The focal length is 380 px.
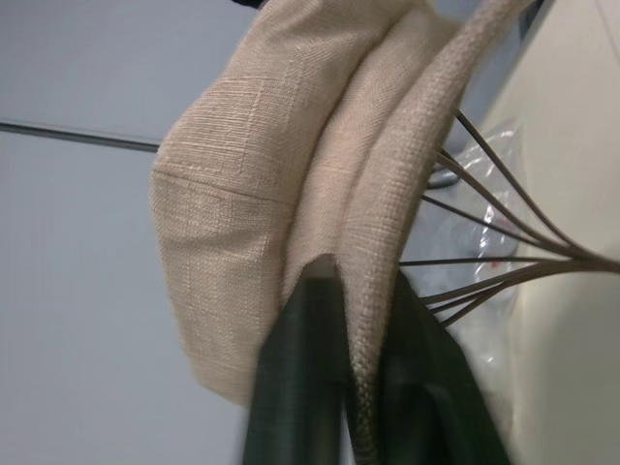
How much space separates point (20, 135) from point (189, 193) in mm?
969

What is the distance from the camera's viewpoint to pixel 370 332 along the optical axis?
0.206 ft

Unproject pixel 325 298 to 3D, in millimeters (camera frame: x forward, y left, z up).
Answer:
(67, -3, -11)

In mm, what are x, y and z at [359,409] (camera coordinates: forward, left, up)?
(62, -8, -29)

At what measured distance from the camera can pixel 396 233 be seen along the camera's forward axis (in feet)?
0.217

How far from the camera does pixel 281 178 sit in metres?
0.112

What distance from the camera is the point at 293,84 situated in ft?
0.369

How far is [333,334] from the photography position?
0.200 ft

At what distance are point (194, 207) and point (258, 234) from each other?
0.020 m

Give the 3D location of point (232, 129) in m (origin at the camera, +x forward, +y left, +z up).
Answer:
(0.109, 0.022, 0.030)

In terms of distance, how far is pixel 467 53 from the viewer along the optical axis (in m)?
0.068

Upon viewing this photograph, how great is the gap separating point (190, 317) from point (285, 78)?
81 mm

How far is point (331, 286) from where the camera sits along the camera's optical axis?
0.232 ft

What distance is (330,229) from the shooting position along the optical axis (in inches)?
4.11

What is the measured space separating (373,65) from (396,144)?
0.200 feet

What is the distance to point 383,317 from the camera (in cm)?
6.4

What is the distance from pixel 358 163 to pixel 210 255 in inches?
2.00

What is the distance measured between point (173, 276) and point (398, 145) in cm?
8.5

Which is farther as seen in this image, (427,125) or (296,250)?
(296,250)

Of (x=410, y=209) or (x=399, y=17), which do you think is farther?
(x=399, y=17)

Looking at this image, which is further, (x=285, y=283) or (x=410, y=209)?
(x=285, y=283)
